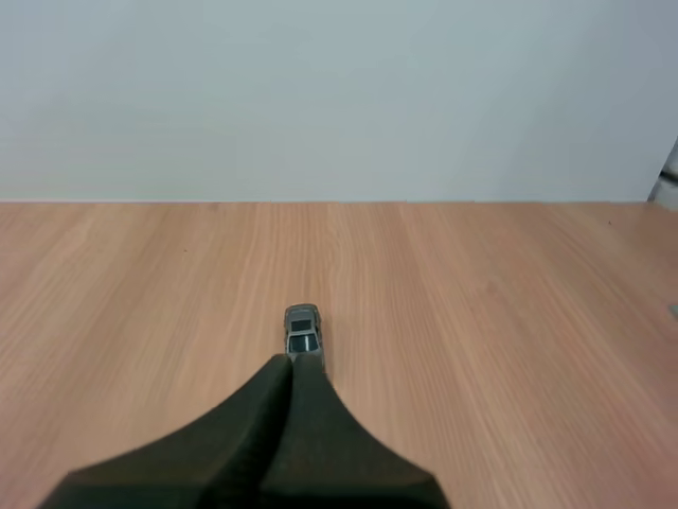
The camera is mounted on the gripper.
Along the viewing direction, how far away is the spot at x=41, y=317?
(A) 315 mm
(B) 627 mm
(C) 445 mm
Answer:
A
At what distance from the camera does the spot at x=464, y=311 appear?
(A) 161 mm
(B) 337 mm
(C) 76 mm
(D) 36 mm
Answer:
B
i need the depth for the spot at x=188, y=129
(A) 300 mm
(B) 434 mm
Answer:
B
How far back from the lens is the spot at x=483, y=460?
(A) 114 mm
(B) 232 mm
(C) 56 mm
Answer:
B
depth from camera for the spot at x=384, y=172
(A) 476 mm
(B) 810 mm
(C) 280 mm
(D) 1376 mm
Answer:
A
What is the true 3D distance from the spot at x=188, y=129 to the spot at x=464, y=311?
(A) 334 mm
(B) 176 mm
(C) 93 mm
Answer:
A
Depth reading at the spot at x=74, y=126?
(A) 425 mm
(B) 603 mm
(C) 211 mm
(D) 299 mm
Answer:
A
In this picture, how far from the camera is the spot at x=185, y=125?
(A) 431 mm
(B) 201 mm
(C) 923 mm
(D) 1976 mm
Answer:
A
